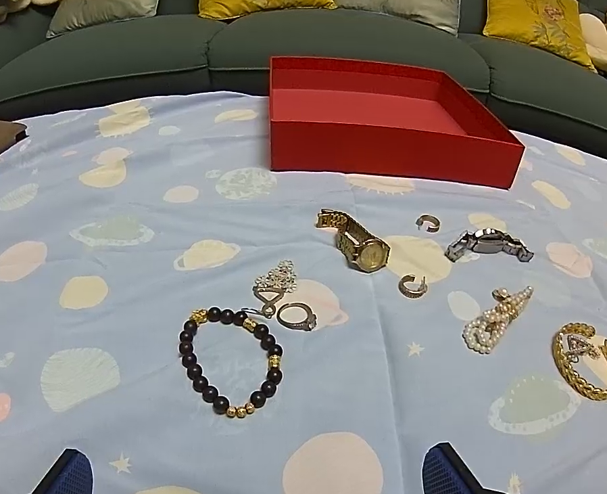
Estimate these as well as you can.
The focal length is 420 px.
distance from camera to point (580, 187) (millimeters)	426
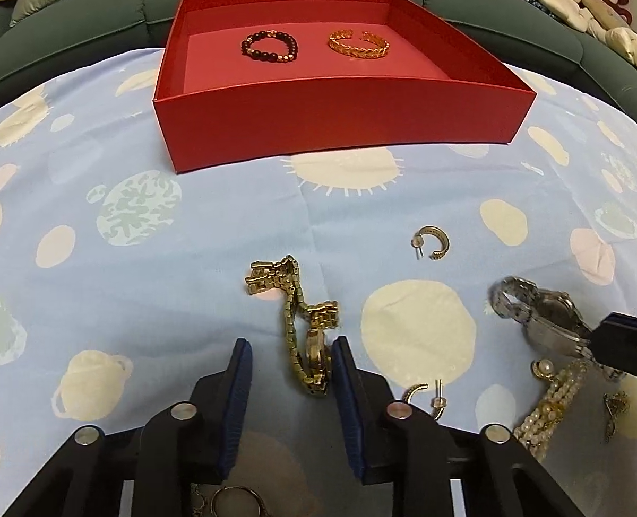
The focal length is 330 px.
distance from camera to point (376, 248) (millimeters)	153
